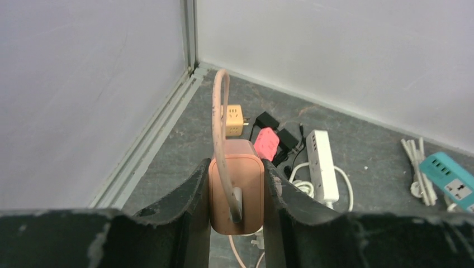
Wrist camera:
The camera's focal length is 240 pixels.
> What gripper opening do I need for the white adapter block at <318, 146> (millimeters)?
Around 53 millimeters.
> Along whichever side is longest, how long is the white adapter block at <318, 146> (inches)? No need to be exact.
Around 6 inches.
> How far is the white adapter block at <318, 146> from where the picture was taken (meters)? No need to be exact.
Around 0.52 meters.
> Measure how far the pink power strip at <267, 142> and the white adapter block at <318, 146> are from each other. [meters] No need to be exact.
Around 0.11 meters.
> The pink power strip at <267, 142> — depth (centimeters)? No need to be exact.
Around 52 centimeters.
